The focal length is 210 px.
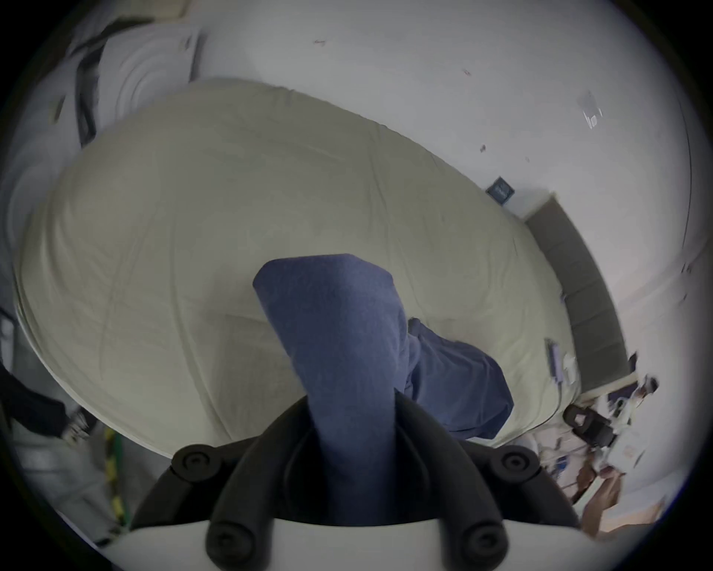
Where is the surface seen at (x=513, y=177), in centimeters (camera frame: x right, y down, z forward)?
(97.0, -67.0, 95.5)

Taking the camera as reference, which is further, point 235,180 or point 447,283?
point 447,283

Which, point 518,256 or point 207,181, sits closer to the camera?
point 207,181

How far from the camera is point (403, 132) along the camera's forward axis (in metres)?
0.876

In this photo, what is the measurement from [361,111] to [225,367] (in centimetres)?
113.5

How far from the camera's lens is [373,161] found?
55.0cm

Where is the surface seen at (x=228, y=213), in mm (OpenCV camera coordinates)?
(-208, -117, 289)

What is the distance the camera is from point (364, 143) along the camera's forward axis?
61.0cm

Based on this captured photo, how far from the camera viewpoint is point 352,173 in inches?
18.50

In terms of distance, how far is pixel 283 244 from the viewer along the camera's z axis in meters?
0.305

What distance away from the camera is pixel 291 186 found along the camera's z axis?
1.207 ft

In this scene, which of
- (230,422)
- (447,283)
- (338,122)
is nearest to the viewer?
(230,422)

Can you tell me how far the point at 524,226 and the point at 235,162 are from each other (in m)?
1.437

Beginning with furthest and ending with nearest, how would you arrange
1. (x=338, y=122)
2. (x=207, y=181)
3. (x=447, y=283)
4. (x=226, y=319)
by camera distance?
(x=338, y=122) → (x=447, y=283) → (x=207, y=181) → (x=226, y=319)

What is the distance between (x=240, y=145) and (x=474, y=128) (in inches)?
42.82

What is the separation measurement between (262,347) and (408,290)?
25.0 cm

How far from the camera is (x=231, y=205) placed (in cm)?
29.8

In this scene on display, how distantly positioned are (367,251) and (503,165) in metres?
1.194

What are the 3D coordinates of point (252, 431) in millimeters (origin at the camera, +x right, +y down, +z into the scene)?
(-119, 167, 185)

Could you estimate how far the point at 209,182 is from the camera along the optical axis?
298 millimetres

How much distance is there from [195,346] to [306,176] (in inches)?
14.76

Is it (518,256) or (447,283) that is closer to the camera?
(447,283)

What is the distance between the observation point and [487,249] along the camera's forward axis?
22.54 inches
